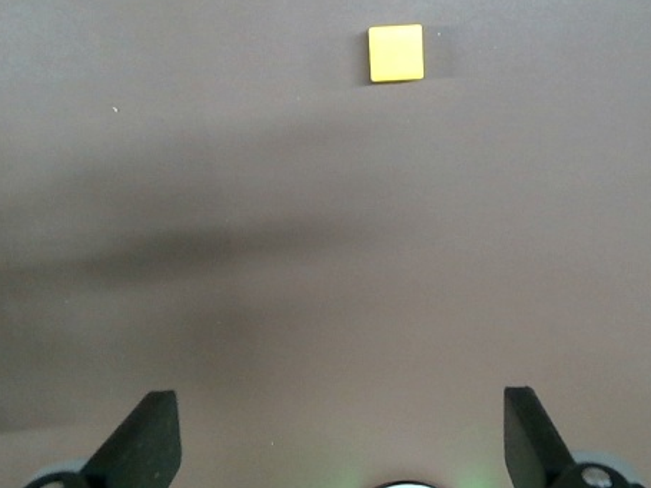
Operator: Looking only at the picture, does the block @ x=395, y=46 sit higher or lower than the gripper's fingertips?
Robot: higher
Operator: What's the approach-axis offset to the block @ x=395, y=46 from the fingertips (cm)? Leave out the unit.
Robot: 37.7
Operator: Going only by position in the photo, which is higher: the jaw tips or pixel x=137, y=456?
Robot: the jaw tips
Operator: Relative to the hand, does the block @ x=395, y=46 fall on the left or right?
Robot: right
